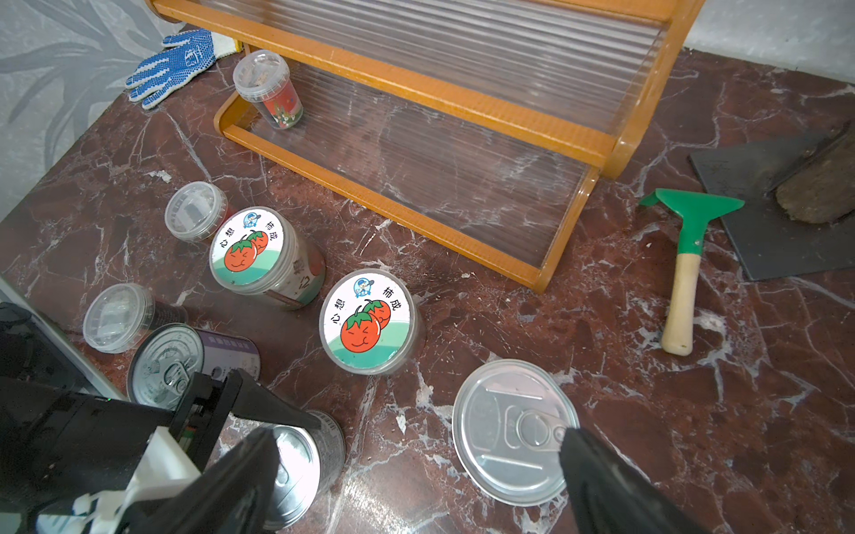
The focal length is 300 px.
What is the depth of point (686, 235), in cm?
28.8
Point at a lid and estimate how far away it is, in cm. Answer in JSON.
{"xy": [515, 412], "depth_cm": 18.8}
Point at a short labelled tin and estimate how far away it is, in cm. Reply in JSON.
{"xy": [372, 325], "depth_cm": 25.1}
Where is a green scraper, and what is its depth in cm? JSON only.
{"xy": [699, 208], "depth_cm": 28.7}
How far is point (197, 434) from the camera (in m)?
0.189
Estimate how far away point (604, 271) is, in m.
0.321
